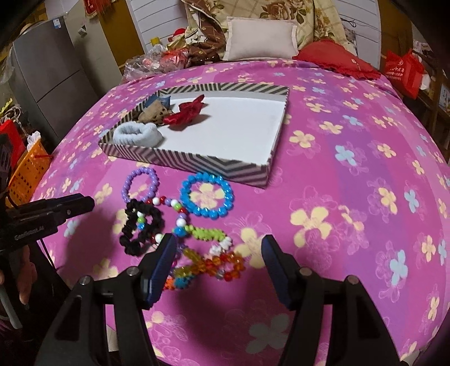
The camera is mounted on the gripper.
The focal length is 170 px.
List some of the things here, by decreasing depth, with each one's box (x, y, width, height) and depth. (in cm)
red hair bow: [163, 95, 42, 31], 28.6 cm
light blue scrunchie: [113, 121, 50, 27], 25.9 cm
multicolored bead bracelet: [122, 167, 37, 36], 20.7 cm
blue bead bracelet: [180, 172, 55, 48], 19.8 cm
striped box lid: [98, 83, 191, 105], 17.2 cm
black scrunchie: [120, 199, 45, 57], 15.9 cm
multicolored bead bracelet: [147, 196, 42, 41], 15.7 cm
orange bead bracelet: [164, 252, 82, 38], 13.6 cm

